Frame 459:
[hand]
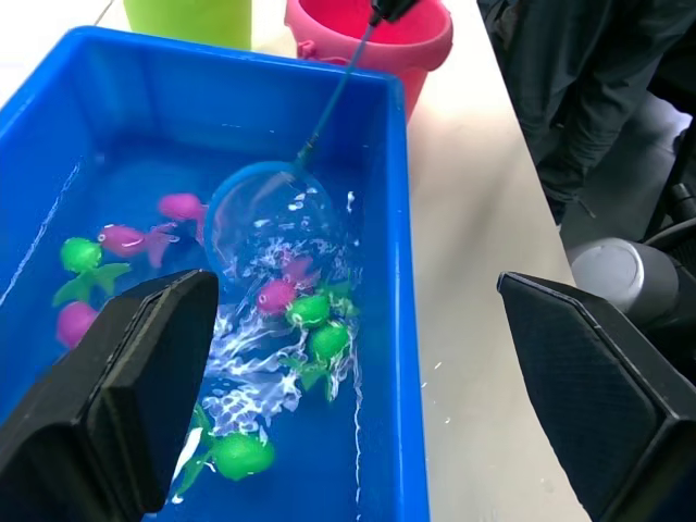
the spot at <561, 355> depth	0.073m.
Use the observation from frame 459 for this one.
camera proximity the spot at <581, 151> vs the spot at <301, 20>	The spot at <301, 20>.
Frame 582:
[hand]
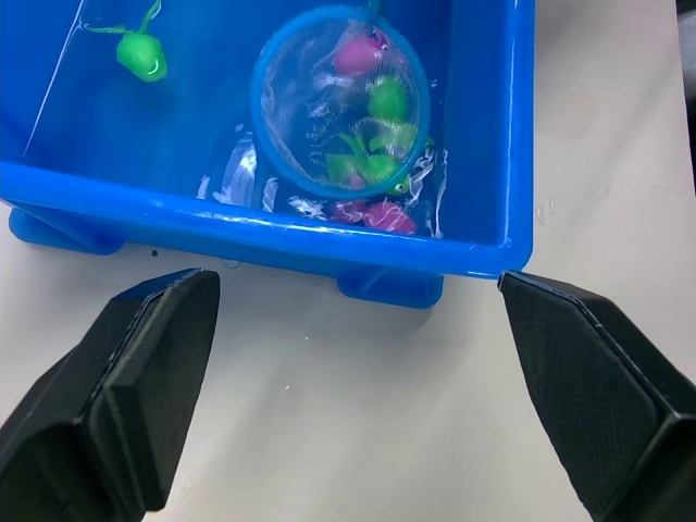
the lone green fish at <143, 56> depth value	0.170m.
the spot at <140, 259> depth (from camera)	0.172m.
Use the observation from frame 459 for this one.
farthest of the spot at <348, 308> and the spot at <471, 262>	The spot at <471, 262>.
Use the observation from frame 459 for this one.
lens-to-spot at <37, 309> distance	0.188m.
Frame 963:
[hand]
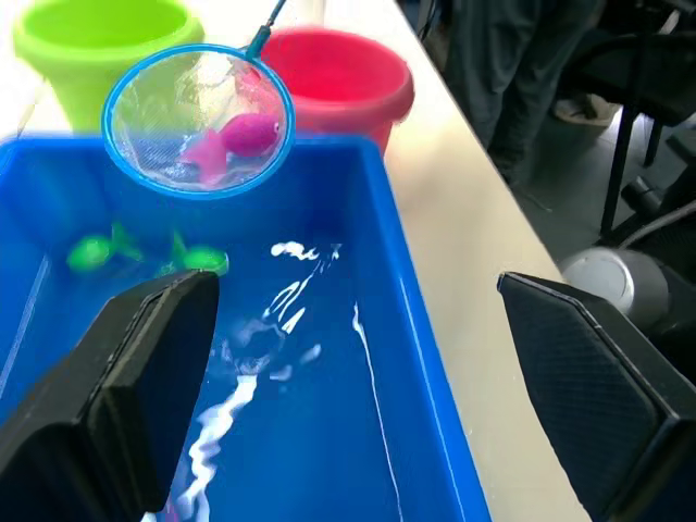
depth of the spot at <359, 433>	0.179m.
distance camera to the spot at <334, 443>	0.176m.
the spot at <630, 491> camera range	0.060m.
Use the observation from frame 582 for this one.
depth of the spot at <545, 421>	0.080m.
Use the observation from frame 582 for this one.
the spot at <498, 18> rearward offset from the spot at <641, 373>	0.087m.
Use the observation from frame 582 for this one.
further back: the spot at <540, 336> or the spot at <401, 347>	The spot at <401, 347>.
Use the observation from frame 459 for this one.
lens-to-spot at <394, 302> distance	0.159m.
